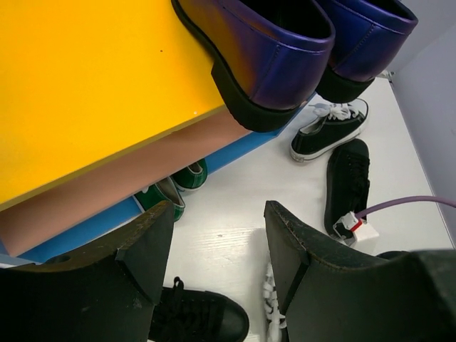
With col = 1 - int(2 * x / width), which index would the yellow board near <103, 76> get, column 1 or column 0?
[1] column 0
[2] column 1
[2] column 1

With the camera turning leftward, would whatever is at the centre of the current view leave the shot earlier or later than the loafer near <372, 28>?
[1] later
[2] earlier
[1] later

